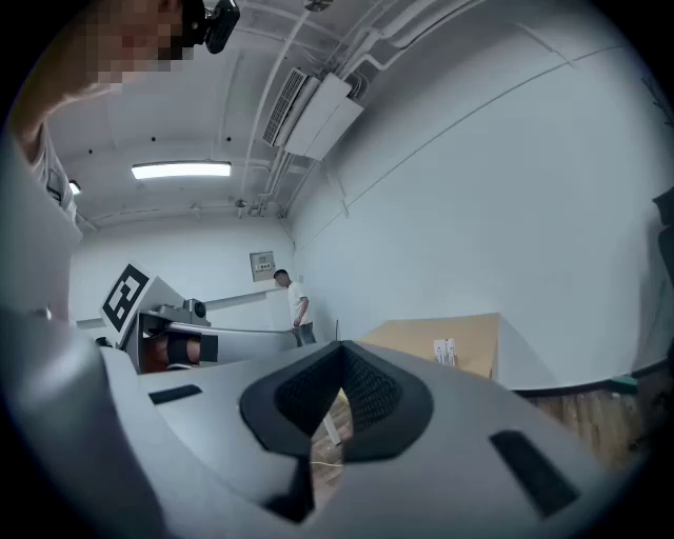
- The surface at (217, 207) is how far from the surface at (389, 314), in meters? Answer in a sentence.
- Taking depth into account, the surface at (389, 314) and the surface at (217, 207) are 3.18 metres apart.
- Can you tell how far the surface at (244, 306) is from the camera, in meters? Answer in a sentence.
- The camera sees the surface at (244, 306) at a depth of 2.49 metres.
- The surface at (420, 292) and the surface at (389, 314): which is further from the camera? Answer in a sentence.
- Between the surface at (420, 292) and the surface at (389, 314), the more distant from the lens is the surface at (389, 314).
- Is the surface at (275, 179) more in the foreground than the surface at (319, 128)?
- no
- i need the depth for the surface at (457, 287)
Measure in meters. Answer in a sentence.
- The surface at (457, 287) has a depth from the camera of 0.97 metres.
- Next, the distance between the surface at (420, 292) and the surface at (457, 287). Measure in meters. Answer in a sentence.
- The distance of the surface at (420, 292) from the surface at (457, 287) is about 0.30 metres.
